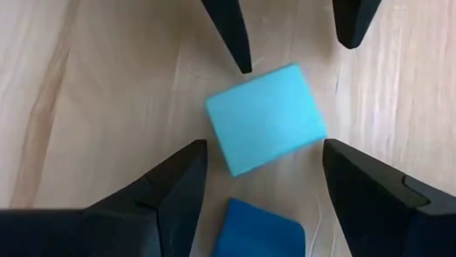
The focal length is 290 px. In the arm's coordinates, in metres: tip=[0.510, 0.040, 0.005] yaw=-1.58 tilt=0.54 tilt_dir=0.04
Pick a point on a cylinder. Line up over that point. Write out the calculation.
Cylinder: pixel (259, 236)
Spot straight below the gripper: (267, 150)
Error right in the picture ≈ -0.004 m
Error up in the picture ≈ -0.031 m
Picture right, in the arm's axes = (cos(yaw), sin(yaw)) = (cos(-1.58), sin(-1.58)) = (-0.009, -1.000)
Picture up, in the arm's axes = (-sin(yaw), cos(yaw)) = (1.000, -0.009)
Move = error right * picture right + error up * picture up = -0.004 * (-0.009, -1.000) + (-0.031) * (1.000, -0.009) = (-0.031, 0.004) m
Goal = tip + move = (0.510, 0.040) + (-0.031, 0.004) = (0.479, 0.044) m
Distance to move = sqrt((-0.031)^2 + 0.004^2) = 0.031 m
Lined up before moving (within 0.02 m)? 0.031 >= 0.02, so no
